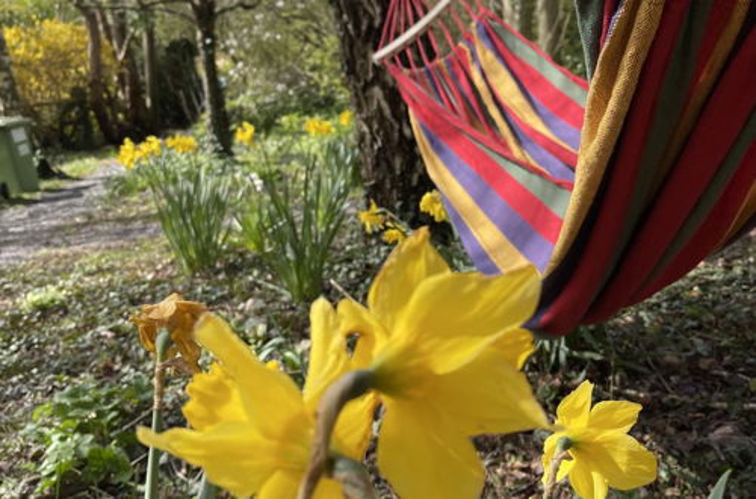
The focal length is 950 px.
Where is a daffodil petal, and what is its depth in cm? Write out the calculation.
Position in the image: (464, 315)
Endpoints: (392, 340), (539, 283)
Size in the image = sqrt((539 - 392)^2 + (340 - 283)^2) = 158 px
Real size ≈ 4.0 cm
Depth = focal length * real size / size in the image = 950 * 4.0 / 158 = 24.1 cm
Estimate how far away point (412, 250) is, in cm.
24.4
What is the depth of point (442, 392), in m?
0.245
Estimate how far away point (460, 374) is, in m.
0.244
